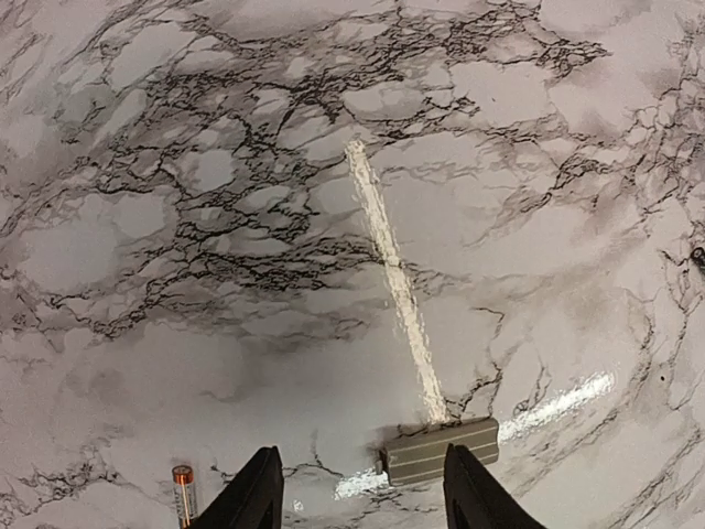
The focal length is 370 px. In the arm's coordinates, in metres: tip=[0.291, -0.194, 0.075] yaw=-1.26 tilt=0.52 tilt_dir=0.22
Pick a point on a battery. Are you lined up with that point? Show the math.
Battery: pixel (182, 473)
Going straight down, the gripper lands at: (356, 405)
Offset right in the image ≈ -0.087 m
Offset up in the image ≈ -0.038 m
Image right, in the arm's axes = (cos(yaw), sin(yaw)) = (cos(-1.26), sin(-1.26)) = (0.306, -0.952)
Image up, in the arm's axes = (-sin(yaw), cos(yaw)) = (0.952, 0.306)
Move = offset right × image right + offset up × image up = -0.087 × (0.306, -0.952) + (-0.038) × (0.952, 0.306) = (-0.063, 0.071) m
Target = tip + move = (0.291, -0.194) + (-0.063, 0.071) = (0.228, -0.123) m
Length of the move = √((-0.063)² + 0.071²) = 0.095 m
Lined up (within 0.02 m)? 0.095 ≥ 0.02, so no
